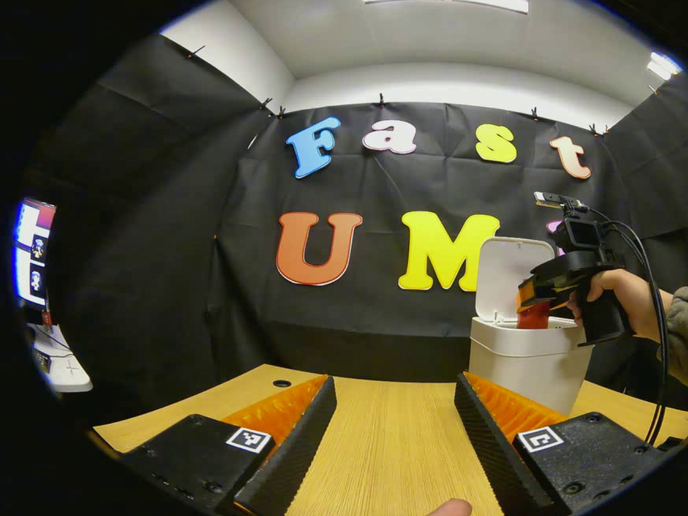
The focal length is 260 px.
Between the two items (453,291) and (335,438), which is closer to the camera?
(335,438)

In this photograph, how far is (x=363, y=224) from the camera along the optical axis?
831 millimetres

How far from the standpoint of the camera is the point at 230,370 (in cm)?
73.9

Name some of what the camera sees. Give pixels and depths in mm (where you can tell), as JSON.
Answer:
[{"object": "red pop can", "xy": [532, 316], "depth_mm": 281}, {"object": "wooden table", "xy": [388, 449], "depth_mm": 303}, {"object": "white desktop bin", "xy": [530, 367], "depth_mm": 227}, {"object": "screen", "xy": [34, 252]}]

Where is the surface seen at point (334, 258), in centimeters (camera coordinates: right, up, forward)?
(-3.1, 0.0, 80.5)

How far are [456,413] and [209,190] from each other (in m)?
1.07

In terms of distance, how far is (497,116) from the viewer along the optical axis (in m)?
0.83

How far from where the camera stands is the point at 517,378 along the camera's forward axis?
0.23 metres

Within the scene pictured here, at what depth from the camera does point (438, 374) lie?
25.30 inches

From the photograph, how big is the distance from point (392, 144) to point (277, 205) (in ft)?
1.67

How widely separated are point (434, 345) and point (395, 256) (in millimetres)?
337

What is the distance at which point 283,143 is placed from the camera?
99.1cm

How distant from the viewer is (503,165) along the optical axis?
77.4 centimetres

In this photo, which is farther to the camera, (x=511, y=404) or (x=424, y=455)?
(x=424, y=455)

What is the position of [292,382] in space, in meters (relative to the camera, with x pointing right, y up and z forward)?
(-0.158, -0.374, 0.600)

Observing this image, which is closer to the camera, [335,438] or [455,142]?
[335,438]

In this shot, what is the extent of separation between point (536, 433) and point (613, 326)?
0.24 m

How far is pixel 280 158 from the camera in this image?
3.158ft
